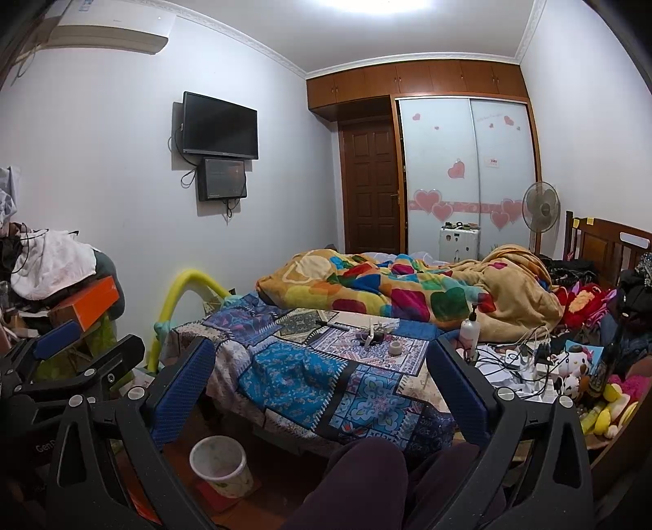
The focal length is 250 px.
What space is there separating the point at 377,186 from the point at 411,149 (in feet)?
2.824

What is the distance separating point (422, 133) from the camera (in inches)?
84.31

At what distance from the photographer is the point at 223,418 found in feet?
3.112

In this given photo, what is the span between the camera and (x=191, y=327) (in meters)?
0.805

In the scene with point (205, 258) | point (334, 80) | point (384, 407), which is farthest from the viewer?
point (334, 80)

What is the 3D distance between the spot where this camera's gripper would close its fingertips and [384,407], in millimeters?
487

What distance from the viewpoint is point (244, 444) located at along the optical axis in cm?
81.1

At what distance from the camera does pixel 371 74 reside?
2.137 meters

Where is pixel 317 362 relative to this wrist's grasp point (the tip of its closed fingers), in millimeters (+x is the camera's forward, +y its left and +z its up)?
(509, 4, -209)

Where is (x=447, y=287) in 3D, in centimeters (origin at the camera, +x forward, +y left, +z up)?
(87.7, -49.7, -6.5)

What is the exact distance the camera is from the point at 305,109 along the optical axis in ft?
8.304

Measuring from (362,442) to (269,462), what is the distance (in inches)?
24.40

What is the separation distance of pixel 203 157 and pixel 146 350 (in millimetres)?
1261

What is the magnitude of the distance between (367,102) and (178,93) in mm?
2051

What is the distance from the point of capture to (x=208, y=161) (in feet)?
4.644

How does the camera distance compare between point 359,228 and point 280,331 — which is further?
point 359,228

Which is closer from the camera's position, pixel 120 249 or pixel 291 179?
pixel 120 249

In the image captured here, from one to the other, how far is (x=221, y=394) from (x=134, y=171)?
1234 millimetres

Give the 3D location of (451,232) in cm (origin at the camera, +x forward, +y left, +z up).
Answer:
(195.5, -115.8, 33.3)

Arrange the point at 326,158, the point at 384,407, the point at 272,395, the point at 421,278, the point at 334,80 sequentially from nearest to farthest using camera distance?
the point at 384,407, the point at 272,395, the point at 421,278, the point at 334,80, the point at 326,158

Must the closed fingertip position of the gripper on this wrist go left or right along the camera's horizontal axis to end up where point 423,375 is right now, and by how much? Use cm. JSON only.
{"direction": "right", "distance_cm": 25.2}

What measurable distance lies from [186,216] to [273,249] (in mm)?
965

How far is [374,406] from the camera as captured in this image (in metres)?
0.513

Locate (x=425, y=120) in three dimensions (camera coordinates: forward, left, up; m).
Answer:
(2.080, -1.100, 1.545)

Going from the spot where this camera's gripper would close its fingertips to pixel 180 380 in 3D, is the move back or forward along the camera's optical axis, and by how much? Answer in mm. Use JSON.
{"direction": "back", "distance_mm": 49}

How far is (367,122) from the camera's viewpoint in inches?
114.18

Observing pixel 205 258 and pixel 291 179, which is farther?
pixel 291 179
